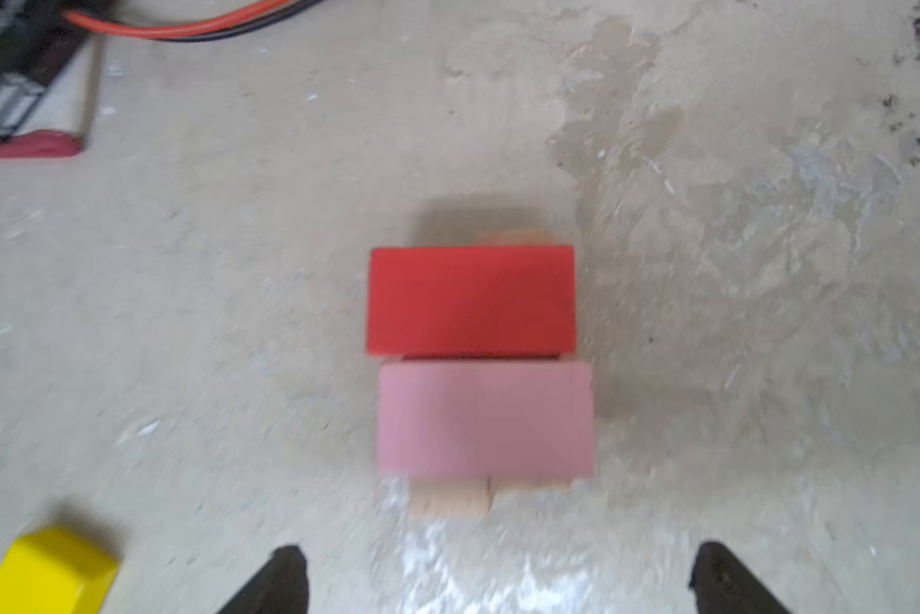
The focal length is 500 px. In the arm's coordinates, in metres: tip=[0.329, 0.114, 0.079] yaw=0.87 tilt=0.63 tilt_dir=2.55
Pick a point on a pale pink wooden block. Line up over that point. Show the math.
Pale pink wooden block: at (470, 417)
Spot straight below the gripper: (507, 492)
Gap right in the picture ≈ -0.009 m
Gap up in the picture ≈ 0.025 m
Picture right, in the arm's axes = (cos(yaw), sin(yaw)) = (cos(0.87), sin(0.87)) = (0.645, 0.764)
Picture up, in the arm's axes = (-sin(yaw), cos(yaw)) = (-0.764, 0.645)
Move = gap right * picture right + gap up * picture up = -0.009 * (0.645, 0.764) + 0.025 * (-0.764, 0.645) = (-0.025, 0.009) m
Goal = tip + move = (0.329, 0.114) + (-0.025, 0.009) = (0.304, 0.123) m
Length of the move = sqrt((-0.025)^2 + 0.009^2) = 0.027 m
Lined up before moving (within 0.02 m)? 0.027 >= 0.02, so no
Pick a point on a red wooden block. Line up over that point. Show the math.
Red wooden block: at (455, 300)
Spot straight below the gripper: (507, 492)
Gap right in the picture ≈ -0.014 m
Gap up in the picture ≈ 0.055 m
Picture right, in the arm's axes = (cos(yaw), sin(yaw)) = (cos(0.87), sin(0.87)) = (0.645, 0.764)
Picture up, in the arm's axes = (-sin(yaw), cos(yaw)) = (-0.764, 0.645)
Move = gap right * picture right + gap up * picture up = -0.014 * (0.645, 0.764) + 0.055 * (-0.764, 0.645) = (-0.051, 0.025) m
Goal = tip + move = (0.329, 0.114) + (-0.051, 0.025) = (0.278, 0.139) m
Length of the move = sqrt((-0.051)^2 + 0.025^2) = 0.057 m
Lined up before moving (within 0.02 m)? 0.057 >= 0.02, so no
